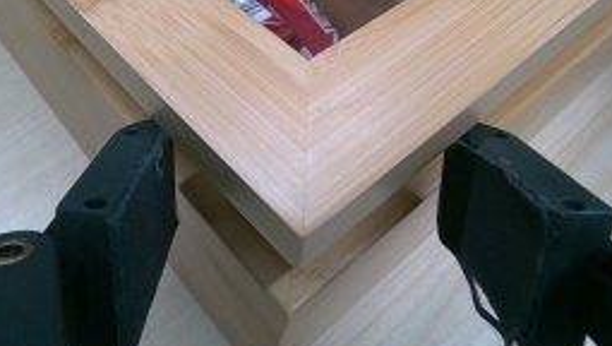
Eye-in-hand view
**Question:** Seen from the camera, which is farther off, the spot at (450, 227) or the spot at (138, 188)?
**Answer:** the spot at (450, 227)

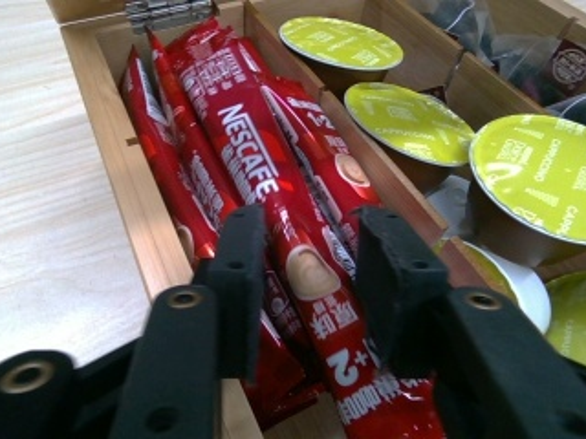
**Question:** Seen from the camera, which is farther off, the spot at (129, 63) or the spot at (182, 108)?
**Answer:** the spot at (129, 63)

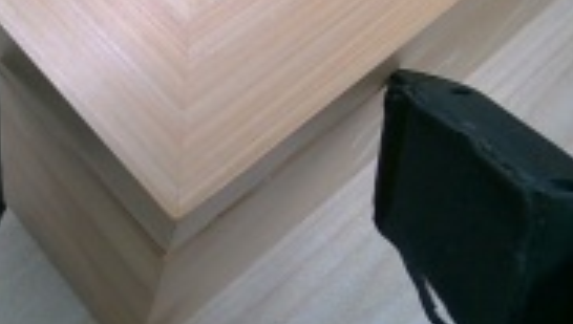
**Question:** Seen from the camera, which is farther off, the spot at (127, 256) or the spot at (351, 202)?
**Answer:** the spot at (351, 202)

